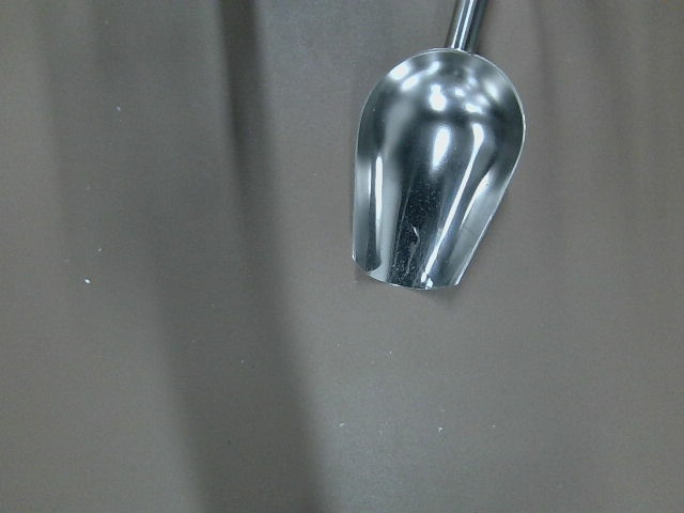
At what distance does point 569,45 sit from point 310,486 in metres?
0.35

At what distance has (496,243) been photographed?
1.094ft

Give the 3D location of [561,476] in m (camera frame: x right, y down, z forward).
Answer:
(0.152, 0.154, 0.343)

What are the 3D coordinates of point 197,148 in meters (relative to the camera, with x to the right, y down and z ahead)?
(-0.098, -0.072, 0.331)

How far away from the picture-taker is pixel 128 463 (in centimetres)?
34.6

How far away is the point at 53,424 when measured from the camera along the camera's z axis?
34.5 centimetres

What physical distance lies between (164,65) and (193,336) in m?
0.18

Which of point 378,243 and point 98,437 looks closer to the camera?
point 378,243

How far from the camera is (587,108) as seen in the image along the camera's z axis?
0.33 metres

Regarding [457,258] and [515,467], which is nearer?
[457,258]

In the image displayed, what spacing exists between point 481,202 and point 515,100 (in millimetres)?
62

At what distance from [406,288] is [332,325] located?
5.6 cm

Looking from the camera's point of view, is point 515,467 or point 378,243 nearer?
point 378,243

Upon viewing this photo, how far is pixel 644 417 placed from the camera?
0.34 meters

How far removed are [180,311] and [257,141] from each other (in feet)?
0.42

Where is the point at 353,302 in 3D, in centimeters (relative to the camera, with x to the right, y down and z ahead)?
(0.7, 3.3, 33.7)

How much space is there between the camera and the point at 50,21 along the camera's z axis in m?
0.33

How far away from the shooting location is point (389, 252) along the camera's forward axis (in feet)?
1.05

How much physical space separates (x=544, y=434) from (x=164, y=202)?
12.01 inches

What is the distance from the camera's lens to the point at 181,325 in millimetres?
339

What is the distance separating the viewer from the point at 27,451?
346mm
